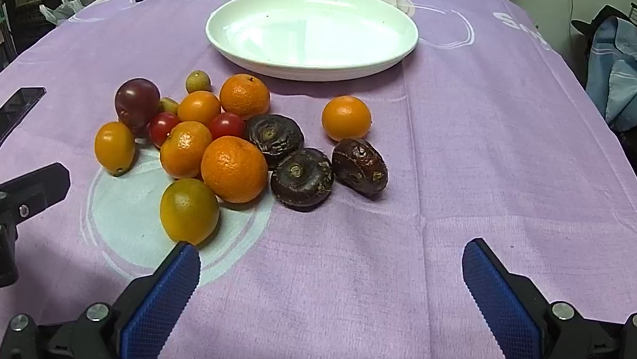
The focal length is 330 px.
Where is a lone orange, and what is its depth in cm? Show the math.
Location: (345, 118)
Edge pixels: (321, 121), (371, 114)
Size in the image = sqrt((371 - 321)^2 + (121 - 114)^2) = 50 px
True size: about 4.0 cm
Depth = focal length * true size / size in the image = 330 * 4.0 / 50 = 26.4 cm
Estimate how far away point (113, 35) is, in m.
0.402
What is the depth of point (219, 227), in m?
0.202
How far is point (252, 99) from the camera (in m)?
0.263
